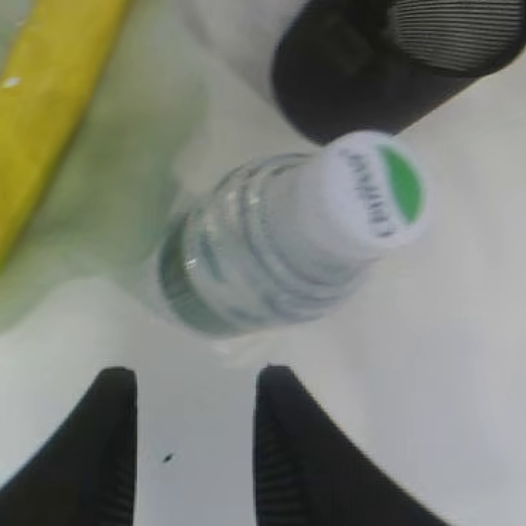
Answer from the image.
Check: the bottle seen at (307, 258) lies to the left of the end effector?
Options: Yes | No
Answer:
No
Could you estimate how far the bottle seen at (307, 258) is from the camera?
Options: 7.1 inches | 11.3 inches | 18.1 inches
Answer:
7.1 inches
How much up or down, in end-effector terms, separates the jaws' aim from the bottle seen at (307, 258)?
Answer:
Up by 0.1 inches.
